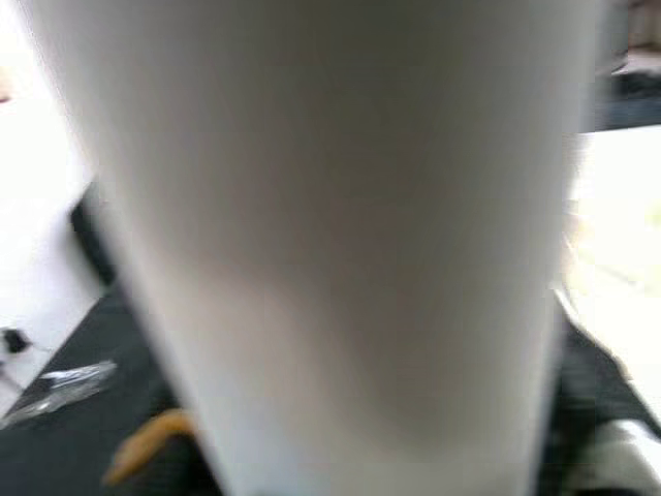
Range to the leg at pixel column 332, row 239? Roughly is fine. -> That's 4 cm.
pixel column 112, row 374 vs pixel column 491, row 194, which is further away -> The more distant is pixel column 112, row 374.
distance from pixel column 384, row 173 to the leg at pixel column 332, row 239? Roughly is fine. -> They're about 1 cm apart.
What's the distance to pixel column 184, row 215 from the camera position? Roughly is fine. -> 5 cm.
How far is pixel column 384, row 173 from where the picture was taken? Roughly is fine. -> Somewhere near 4 cm.
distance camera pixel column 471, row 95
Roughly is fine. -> It's about 4 cm away.
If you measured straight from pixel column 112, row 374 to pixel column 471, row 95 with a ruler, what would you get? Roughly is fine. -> Around 38 cm.
